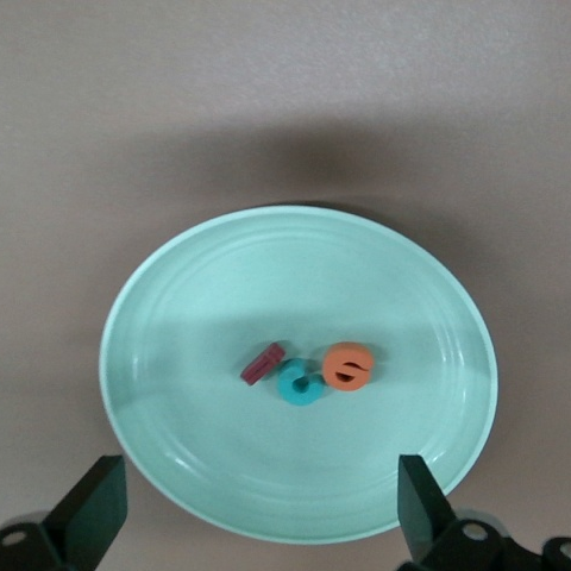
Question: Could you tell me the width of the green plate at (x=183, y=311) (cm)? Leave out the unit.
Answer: 19.2

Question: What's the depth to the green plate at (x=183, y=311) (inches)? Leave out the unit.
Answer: 9.1

